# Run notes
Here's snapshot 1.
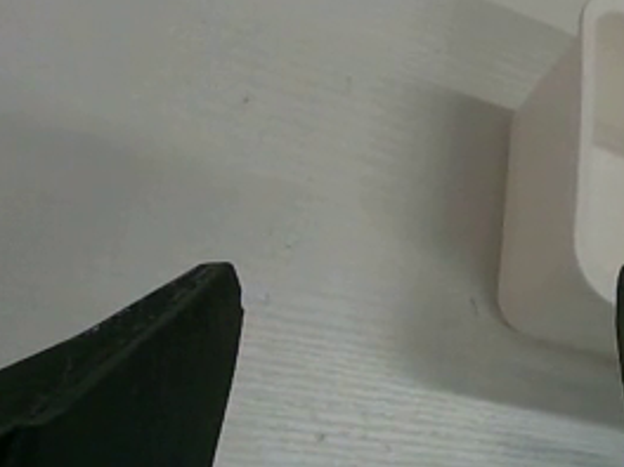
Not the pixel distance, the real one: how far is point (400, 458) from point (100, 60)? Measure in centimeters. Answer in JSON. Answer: {"result_cm": 14.0}
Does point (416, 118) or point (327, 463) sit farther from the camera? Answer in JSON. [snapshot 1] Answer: {"result": "point (416, 118)"}
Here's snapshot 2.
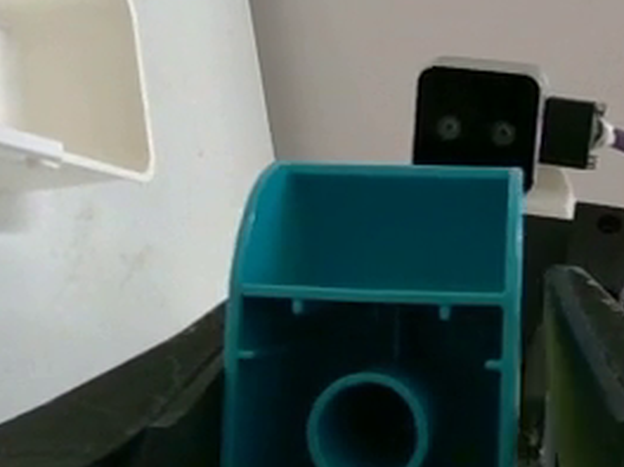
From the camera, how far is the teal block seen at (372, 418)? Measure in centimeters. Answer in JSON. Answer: {"result_cm": 11.1}
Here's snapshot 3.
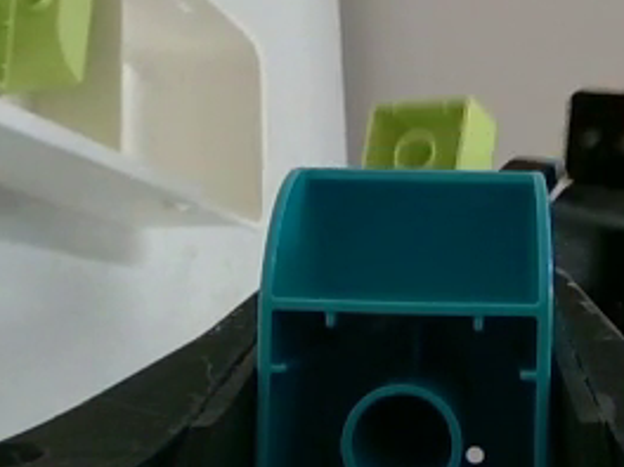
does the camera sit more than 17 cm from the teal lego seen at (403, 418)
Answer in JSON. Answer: {"result": false}
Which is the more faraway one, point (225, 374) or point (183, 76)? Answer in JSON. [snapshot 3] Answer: {"result": "point (183, 76)"}
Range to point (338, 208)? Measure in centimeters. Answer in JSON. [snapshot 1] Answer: {"result_cm": 28.0}
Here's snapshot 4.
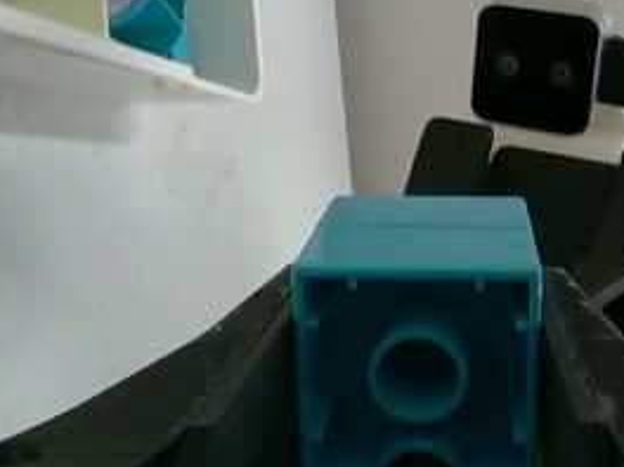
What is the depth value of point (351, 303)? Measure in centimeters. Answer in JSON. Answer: {"result_cm": 12.0}
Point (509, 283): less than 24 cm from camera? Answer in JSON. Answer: {"result": true}
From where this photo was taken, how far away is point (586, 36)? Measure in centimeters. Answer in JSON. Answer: {"result_cm": 28.8}
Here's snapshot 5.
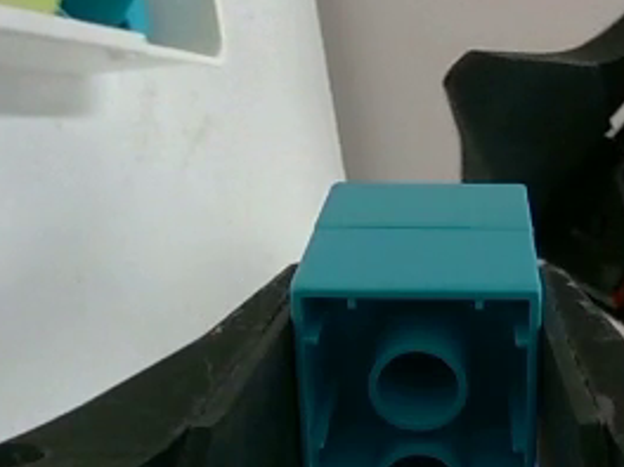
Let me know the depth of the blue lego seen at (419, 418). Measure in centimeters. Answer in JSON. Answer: {"result_cm": 11.6}
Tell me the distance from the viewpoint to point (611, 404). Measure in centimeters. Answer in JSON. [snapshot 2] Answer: {"result_cm": 8.8}
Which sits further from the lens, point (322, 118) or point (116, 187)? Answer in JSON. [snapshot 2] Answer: {"result": "point (322, 118)"}
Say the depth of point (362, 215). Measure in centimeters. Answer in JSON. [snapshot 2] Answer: {"result_cm": 11.4}
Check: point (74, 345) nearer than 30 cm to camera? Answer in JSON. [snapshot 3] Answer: {"result": false}
